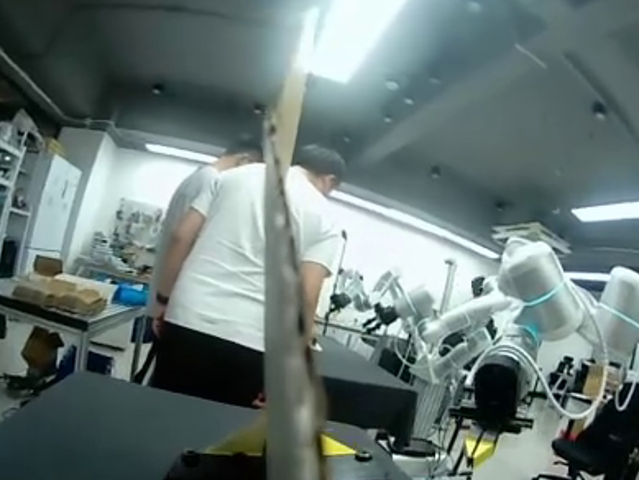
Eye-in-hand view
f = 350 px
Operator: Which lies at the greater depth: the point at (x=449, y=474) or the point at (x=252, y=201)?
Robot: I think the point at (x=449, y=474).
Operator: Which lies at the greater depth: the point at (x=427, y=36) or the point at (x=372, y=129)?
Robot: I think the point at (x=372, y=129).
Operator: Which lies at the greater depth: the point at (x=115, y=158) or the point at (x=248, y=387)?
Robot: I think the point at (x=115, y=158).
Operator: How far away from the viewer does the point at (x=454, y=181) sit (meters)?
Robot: It's 5.18 m away.
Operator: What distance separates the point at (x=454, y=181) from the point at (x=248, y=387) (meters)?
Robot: Looks like 4.99 m.
